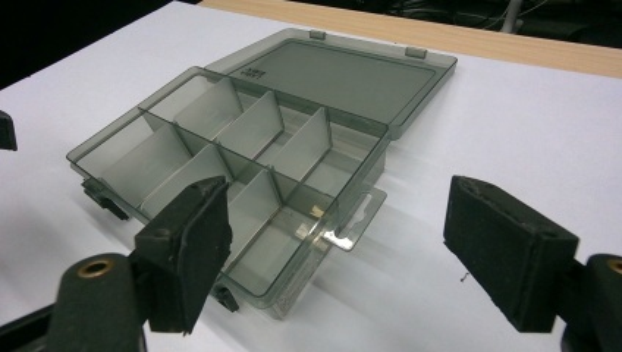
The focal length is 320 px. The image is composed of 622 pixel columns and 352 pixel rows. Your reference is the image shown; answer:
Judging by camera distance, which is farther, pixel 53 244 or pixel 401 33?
pixel 401 33

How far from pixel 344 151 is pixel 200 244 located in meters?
0.183

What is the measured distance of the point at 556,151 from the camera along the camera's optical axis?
219 millimetres

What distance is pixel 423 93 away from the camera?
274mm

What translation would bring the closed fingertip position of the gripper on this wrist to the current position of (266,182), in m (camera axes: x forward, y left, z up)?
(0.085, 0.036, 0.002)

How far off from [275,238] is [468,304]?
11.7cm

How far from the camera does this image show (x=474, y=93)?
0.271m

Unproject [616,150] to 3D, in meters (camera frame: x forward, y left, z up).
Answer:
(0.213, -0.206, 0.017)

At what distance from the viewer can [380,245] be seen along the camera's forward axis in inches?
7.68

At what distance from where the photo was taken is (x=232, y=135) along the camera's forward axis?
229mm

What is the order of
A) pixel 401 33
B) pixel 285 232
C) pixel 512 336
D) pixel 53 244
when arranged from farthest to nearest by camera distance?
pixel 401 33 → pixel 53 244 → pixel 285 232 → pixel 512 336

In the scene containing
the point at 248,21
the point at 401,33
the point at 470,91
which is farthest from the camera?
the point at 248,21

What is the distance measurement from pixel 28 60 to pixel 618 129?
0.828 m

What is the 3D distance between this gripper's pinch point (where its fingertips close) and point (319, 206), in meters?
0.077

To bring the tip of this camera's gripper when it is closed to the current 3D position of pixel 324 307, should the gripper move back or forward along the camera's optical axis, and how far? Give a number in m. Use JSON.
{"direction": "forward", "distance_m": 0.064}

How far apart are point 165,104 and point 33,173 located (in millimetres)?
140

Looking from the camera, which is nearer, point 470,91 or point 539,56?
point 470,91

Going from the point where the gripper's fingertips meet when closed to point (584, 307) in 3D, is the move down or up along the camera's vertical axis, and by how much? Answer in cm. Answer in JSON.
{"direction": "down", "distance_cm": 1.8}

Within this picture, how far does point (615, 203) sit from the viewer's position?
189mm

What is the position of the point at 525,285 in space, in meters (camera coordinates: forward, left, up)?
(0.069, -0.047, -0.024)

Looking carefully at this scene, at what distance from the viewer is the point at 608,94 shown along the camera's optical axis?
245 mm

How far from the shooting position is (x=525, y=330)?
0.071 m

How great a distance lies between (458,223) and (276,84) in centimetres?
25.3

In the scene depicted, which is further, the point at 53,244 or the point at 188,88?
the point at 188,88

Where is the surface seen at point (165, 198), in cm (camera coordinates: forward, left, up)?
(19.9, 9.1, -1.5)

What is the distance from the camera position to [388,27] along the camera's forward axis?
1.353 ft
